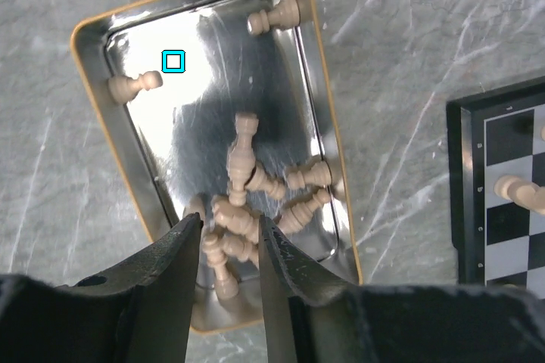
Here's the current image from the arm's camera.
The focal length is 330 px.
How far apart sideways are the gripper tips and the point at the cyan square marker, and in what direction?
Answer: 3.7cm left
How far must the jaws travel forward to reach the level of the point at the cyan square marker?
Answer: 10.3cm
